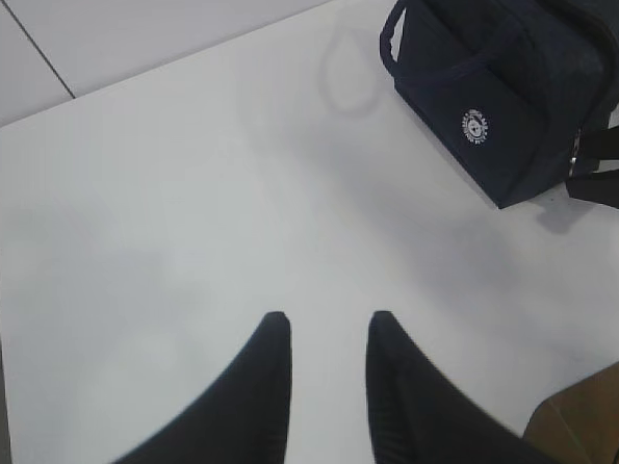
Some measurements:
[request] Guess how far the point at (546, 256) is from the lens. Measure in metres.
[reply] 0.508
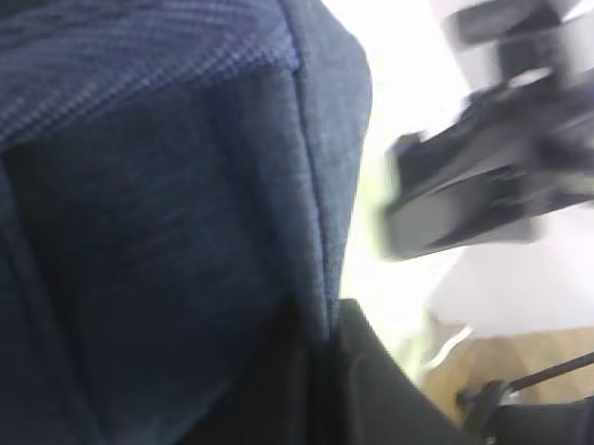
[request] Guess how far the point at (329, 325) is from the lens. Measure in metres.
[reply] 0.102
